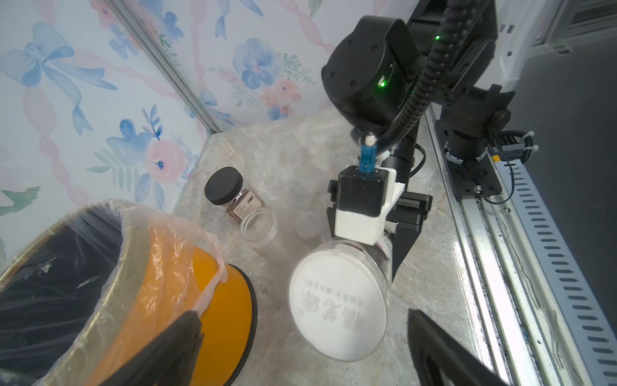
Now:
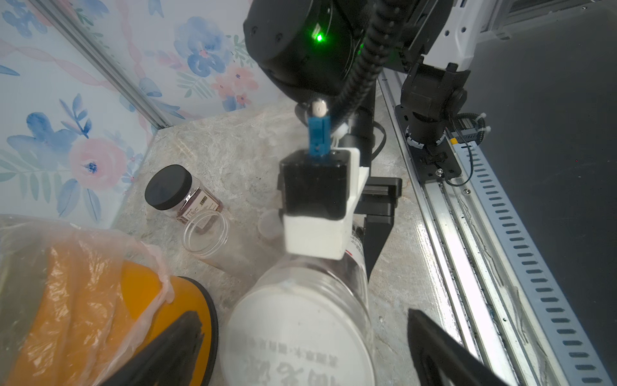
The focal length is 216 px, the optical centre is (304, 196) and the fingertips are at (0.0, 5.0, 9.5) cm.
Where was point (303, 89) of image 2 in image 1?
[360, 119]
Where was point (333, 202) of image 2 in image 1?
[372, 204]
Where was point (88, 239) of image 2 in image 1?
[173, 223]
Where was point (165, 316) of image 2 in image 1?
[219, 293]
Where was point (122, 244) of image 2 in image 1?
[194, 230]
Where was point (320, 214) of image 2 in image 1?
[362, 211]
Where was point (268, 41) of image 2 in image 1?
[344, 85]
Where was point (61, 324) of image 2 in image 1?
[159, 283]
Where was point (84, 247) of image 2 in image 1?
[171, 229]
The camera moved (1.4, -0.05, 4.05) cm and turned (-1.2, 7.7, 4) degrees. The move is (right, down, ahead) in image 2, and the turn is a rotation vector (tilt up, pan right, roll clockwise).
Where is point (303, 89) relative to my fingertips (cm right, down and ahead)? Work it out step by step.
Same point in image 1: (360, 119)
Lens distortion: small
Corrected for the turn = (360, 119) rotated by (1.2, -7.7, -4) degrees = (325, 113)
Shift in y = 113 - 89 = 24 px
Pixels from centre = 113 - 196 = -83 px
Depth = (focal length * move down - pixels from centre * move ahead) / shift = (216 * (-0.05) - (-83) * 4.05) / 24 = (-10.8 - (-336.15)) / 24 = 325.35 / 24 = 13.6 cm
Right of the camera ~ -0.1 cm
Down from the camera ~ -6.3 cm
From the fingertips = (right, down, depth) - fingertips = (-0.1, -6.3, 13.6) - (0.0, 5.0, 9.5) = (-0.1, -11.3, 4.1) cm
Between the fingers? no
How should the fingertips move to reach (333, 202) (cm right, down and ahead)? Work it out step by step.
Same point in image 1: (372, 204)
Lens distortion: small, but non-square pixels can throw off triangulation
Estimated depth ~ 9.3 cm
Right of the camera = (x - centre x) * depth / focal length = (333 - 304) * 9.3 / 216 = 1.2 cm
Down from the camera = (y - centre y) * depth / focal length = (202 - 196) * 9.3 / 216 = 0.3 cm
From the fingertips = (right, down, depth) - fingertips = (1.2, 0.3, 9.3) - (0.0, 5.0, 9.5) = (1.2, -4.7, -0.2) cm
Between the fingers? no
